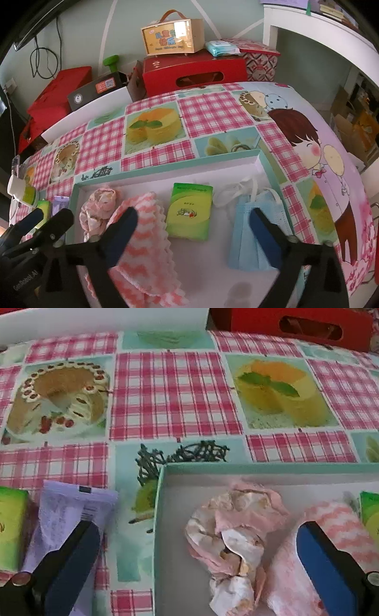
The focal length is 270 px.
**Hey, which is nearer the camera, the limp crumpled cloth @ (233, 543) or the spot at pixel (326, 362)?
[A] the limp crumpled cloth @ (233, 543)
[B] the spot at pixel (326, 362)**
A

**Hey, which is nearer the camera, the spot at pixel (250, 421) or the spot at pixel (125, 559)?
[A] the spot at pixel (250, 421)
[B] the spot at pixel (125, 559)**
B

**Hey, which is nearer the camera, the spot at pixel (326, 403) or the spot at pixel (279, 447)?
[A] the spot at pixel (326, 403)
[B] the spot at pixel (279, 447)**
B

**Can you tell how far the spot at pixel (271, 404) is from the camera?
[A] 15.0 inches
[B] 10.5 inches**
B

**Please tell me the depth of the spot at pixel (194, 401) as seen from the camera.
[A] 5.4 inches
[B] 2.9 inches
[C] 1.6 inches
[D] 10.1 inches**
D

